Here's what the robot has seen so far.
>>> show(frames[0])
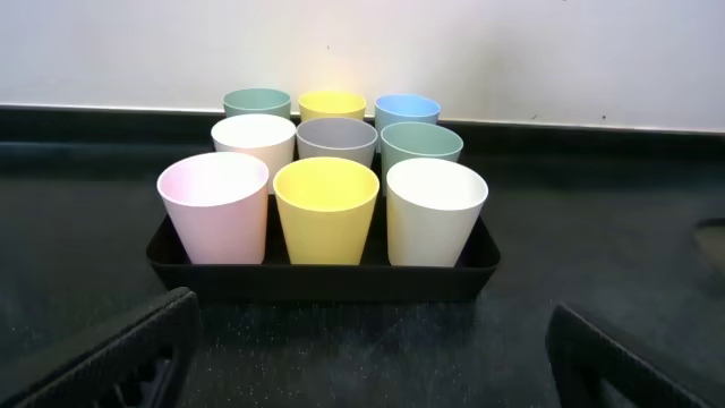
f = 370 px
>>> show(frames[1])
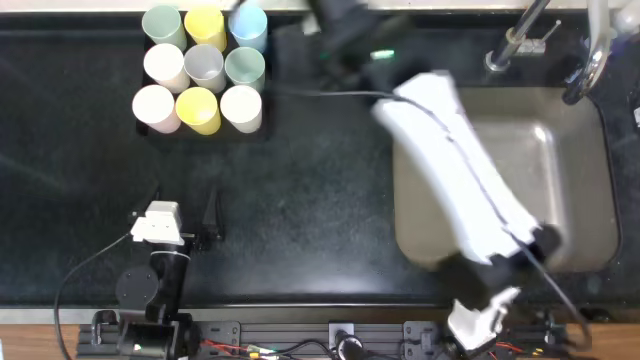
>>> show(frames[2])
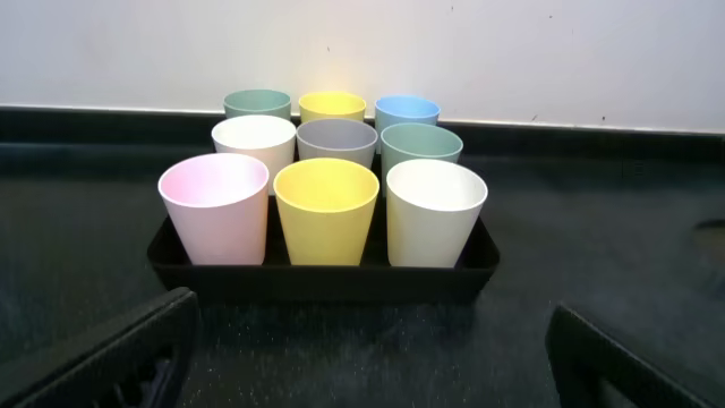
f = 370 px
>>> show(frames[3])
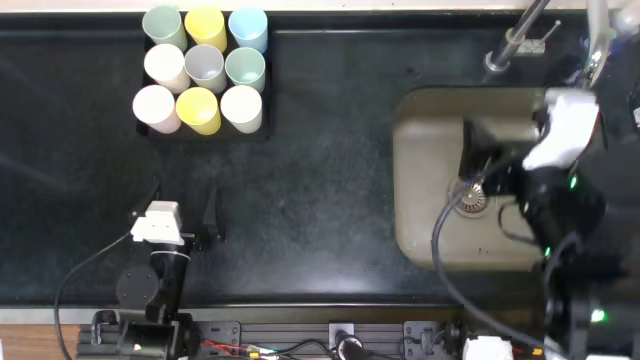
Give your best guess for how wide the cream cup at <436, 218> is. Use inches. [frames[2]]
2.6
